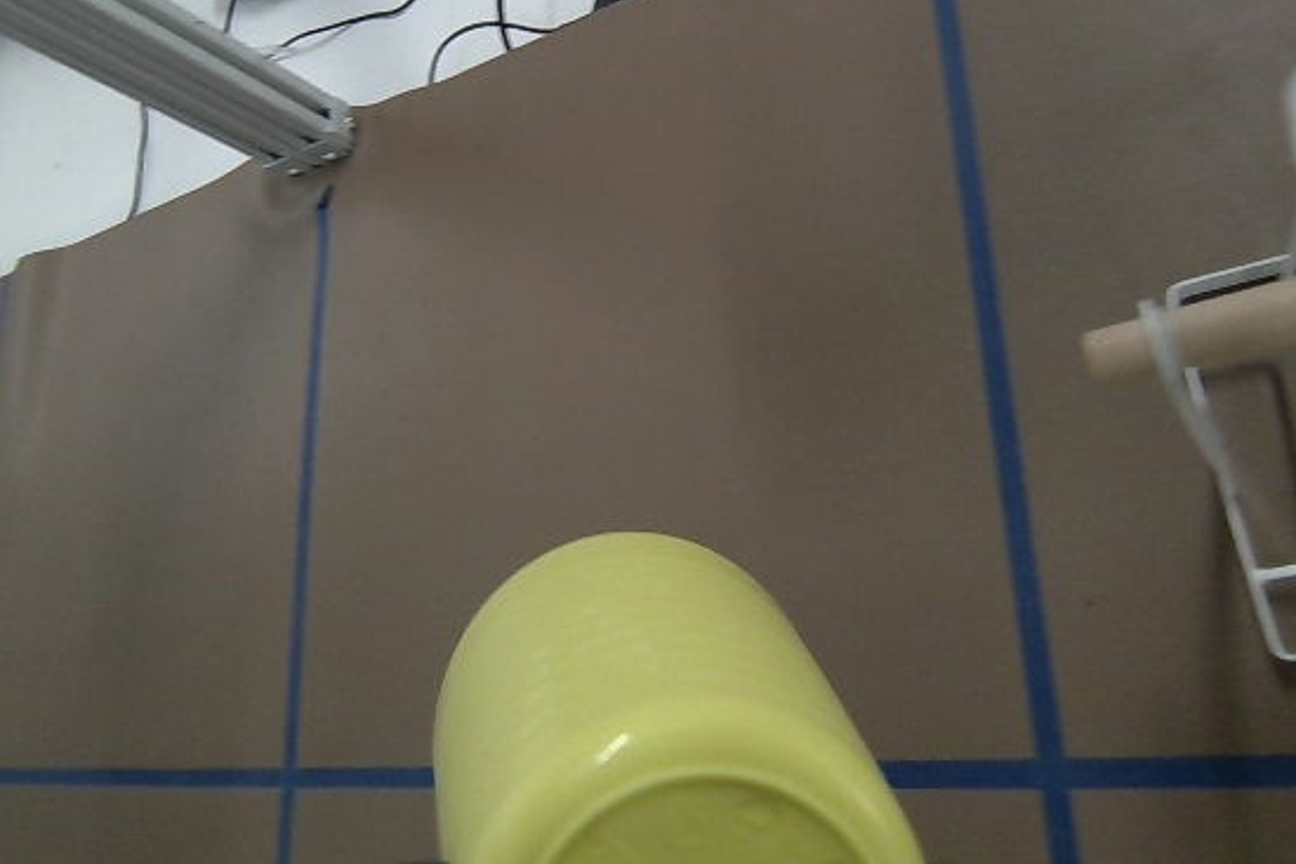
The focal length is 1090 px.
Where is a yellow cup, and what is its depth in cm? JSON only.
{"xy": [646, 738], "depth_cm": 13.2}
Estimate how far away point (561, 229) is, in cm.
58.5
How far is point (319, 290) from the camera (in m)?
0.689
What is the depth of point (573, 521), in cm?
52.9
